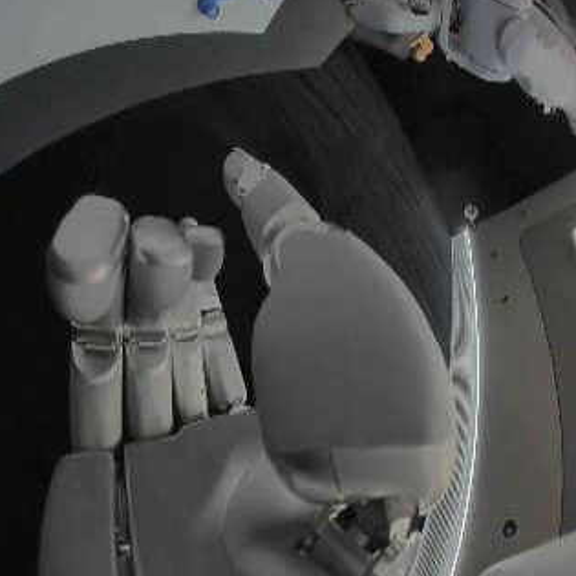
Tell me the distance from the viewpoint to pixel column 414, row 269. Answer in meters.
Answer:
1.516 meters
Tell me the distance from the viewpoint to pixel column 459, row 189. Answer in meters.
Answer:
2.462 meters
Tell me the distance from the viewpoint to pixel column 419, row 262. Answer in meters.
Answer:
1.613 meters
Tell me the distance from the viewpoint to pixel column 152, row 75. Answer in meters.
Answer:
0.227 meters
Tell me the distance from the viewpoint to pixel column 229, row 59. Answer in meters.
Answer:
0.323 meters
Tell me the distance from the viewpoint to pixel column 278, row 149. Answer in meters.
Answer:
0.885 meters
